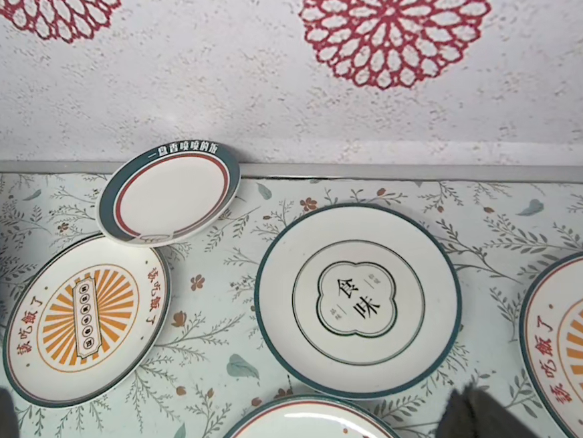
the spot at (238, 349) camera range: 0.43 m.
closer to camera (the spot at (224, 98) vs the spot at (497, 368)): The spot at (497, 368).
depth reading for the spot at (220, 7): 0.44 m.
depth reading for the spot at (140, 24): 0.46 m.
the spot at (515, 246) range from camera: 0.45 m.
